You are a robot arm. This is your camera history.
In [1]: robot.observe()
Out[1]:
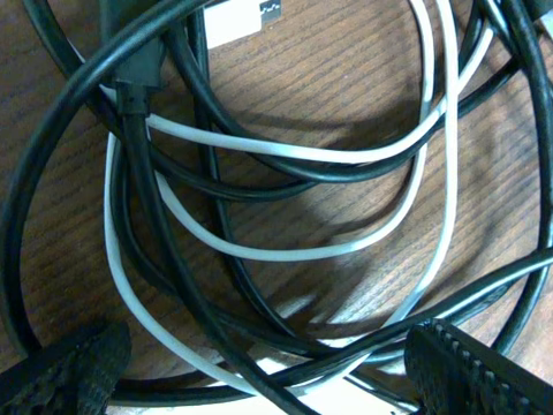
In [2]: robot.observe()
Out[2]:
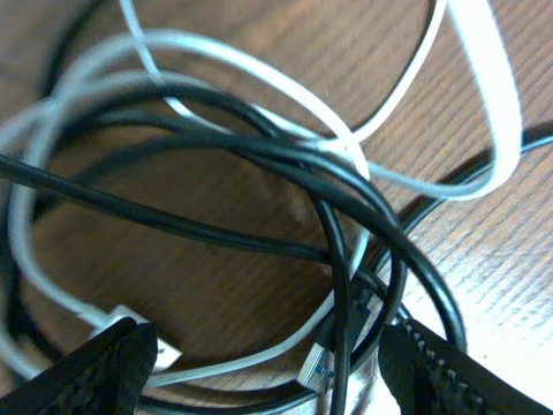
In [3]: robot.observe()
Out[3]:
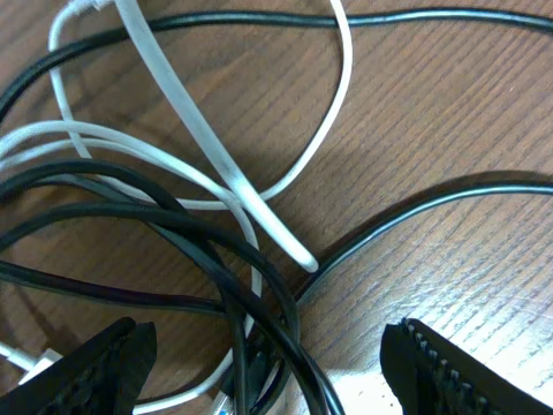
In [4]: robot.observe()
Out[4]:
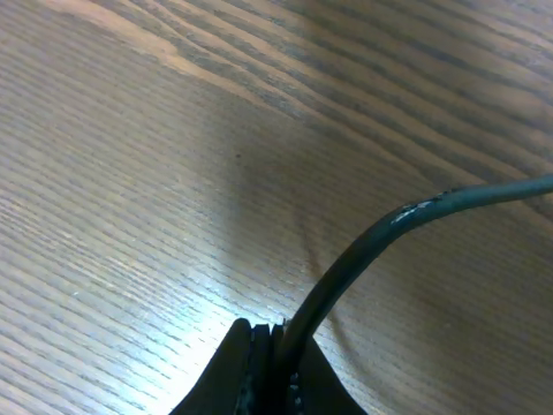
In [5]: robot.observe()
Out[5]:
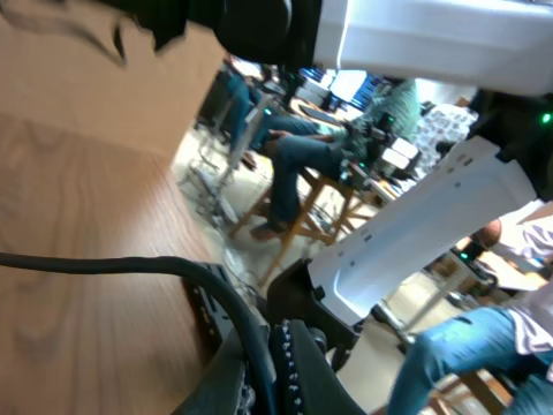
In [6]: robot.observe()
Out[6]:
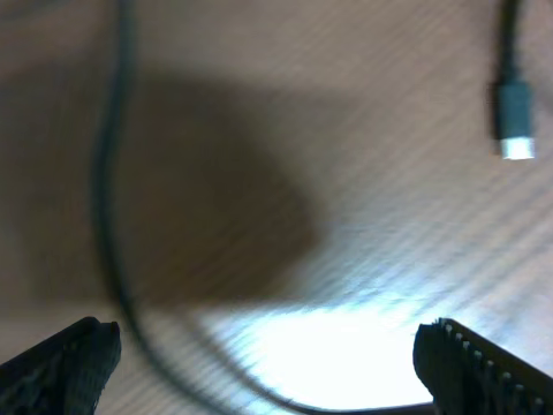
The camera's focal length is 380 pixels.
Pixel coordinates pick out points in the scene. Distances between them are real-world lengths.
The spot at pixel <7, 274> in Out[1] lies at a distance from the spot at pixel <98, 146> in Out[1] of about 3.6 cm.
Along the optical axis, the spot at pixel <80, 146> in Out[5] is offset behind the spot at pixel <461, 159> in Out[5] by 35.8 cm.
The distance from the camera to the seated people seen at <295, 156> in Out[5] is 201.7 cm.
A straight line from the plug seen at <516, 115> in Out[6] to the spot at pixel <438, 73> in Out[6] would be 3.3 cm long.
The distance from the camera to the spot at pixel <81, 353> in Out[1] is 8.0 cm.
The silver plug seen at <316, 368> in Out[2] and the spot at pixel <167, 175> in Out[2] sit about 7.9 cm from each other.
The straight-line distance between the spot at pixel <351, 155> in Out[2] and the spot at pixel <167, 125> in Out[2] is 6.3 cm.
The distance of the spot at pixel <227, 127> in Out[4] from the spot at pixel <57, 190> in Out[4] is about 8.7 cm.
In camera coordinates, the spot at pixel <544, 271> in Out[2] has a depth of 12.5 cm.
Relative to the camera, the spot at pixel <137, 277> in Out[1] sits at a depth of 9.9 cm.
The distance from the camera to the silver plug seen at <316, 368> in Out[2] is 11.7 cm.
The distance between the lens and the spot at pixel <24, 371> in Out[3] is 13.7 cm.
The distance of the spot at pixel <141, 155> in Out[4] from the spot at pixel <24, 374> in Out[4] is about 11.6 cm.
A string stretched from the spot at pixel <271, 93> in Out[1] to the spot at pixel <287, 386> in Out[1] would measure 8.3 cm.
